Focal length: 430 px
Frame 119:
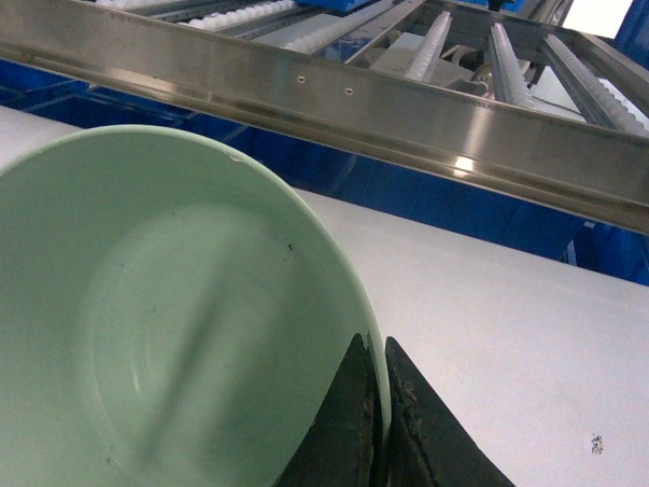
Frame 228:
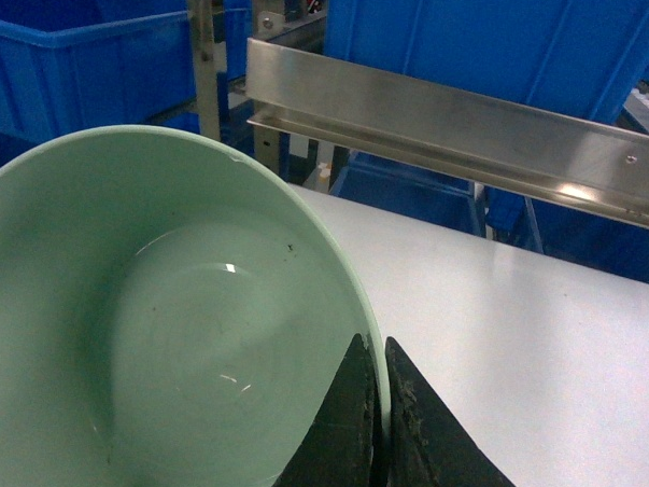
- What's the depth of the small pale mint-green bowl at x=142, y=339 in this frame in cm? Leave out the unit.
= 13.8
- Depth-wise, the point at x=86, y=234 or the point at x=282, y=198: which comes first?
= point at x=282, y=198
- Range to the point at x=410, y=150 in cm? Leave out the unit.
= 51.9
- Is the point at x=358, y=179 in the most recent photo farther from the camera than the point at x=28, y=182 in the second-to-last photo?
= yes
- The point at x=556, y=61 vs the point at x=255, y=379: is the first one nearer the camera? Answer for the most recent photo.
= no
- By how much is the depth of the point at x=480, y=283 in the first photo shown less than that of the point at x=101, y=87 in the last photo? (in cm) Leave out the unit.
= 14.8
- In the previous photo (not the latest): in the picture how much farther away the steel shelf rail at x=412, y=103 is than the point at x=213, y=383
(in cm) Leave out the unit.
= 34.3
